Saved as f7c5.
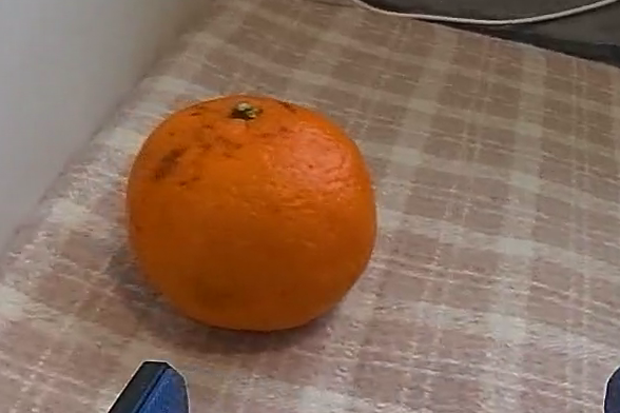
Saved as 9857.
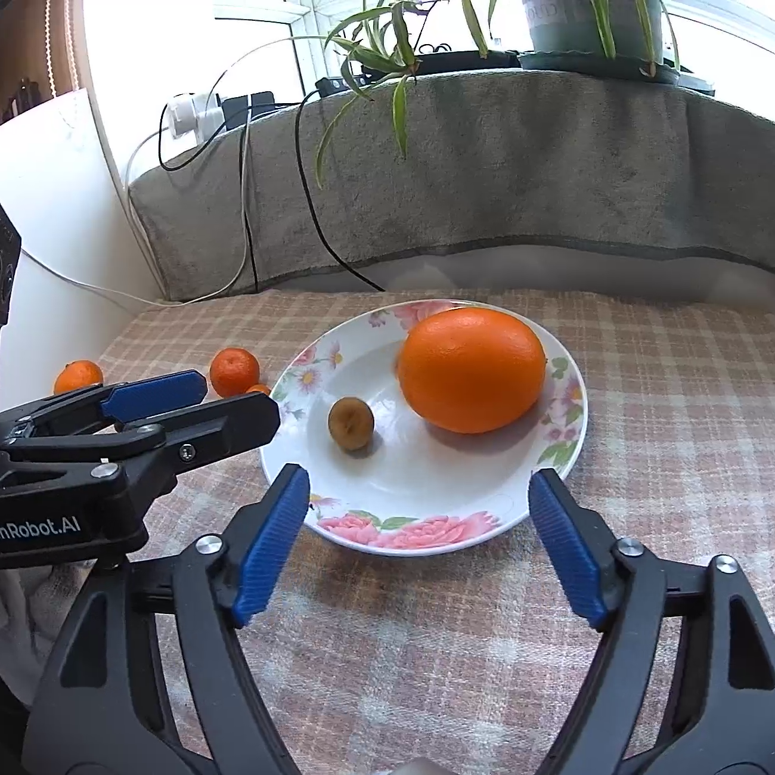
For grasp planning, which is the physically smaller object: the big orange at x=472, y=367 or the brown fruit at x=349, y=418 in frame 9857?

the brown fruit

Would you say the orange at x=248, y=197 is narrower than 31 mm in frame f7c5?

no

